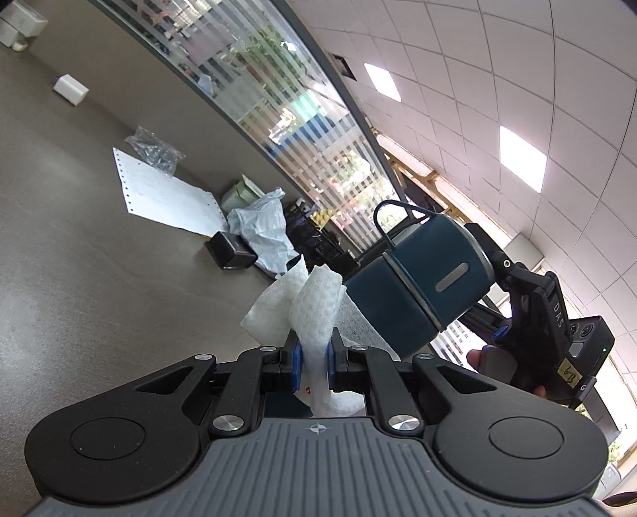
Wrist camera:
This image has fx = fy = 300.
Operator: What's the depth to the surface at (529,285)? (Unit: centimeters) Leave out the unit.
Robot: 14.0
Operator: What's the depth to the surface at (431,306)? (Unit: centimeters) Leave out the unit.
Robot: 15.2
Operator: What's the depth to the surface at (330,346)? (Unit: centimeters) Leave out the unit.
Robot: 11.8
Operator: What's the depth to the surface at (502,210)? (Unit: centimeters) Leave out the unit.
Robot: 329.5
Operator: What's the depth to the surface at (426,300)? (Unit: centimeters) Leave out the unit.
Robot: 15.2
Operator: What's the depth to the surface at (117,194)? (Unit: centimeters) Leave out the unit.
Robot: 27.0
